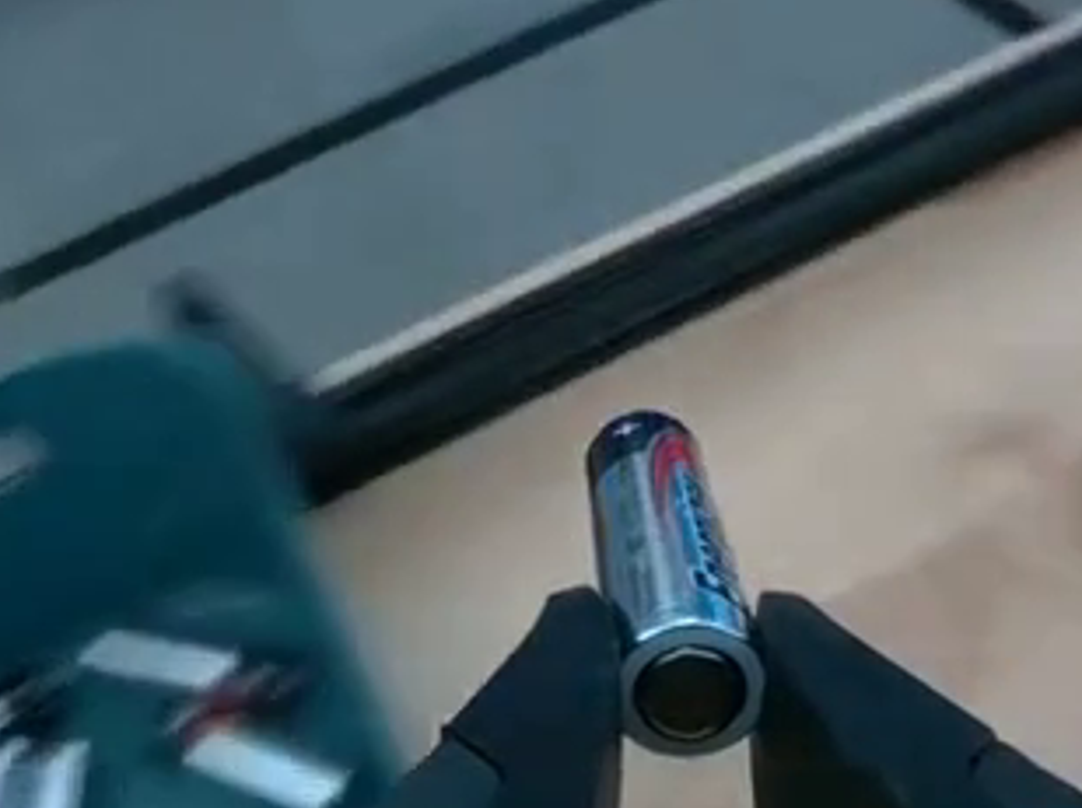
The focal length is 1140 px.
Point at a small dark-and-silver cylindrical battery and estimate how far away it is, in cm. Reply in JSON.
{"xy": [691, 676], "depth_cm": 9.6}
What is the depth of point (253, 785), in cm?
24.7
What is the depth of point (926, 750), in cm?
7.3
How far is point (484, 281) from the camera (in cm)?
152.9
